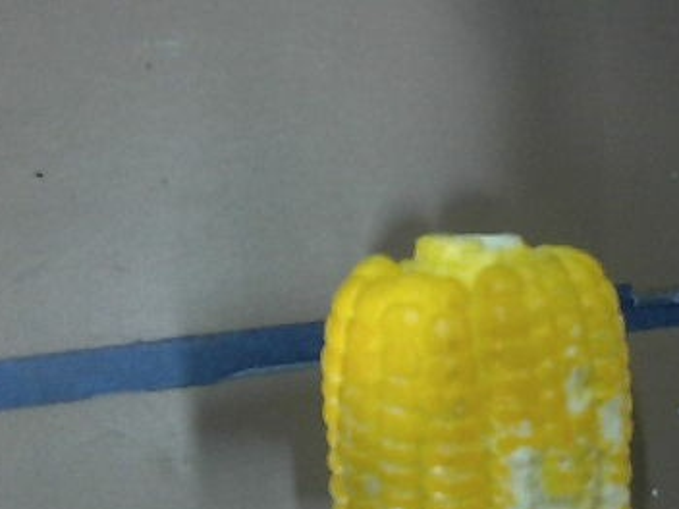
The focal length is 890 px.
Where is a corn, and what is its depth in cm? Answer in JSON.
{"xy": [477, 361], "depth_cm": 13.4}
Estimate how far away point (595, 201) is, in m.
0.18
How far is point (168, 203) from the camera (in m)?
0.17
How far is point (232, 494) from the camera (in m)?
0.18
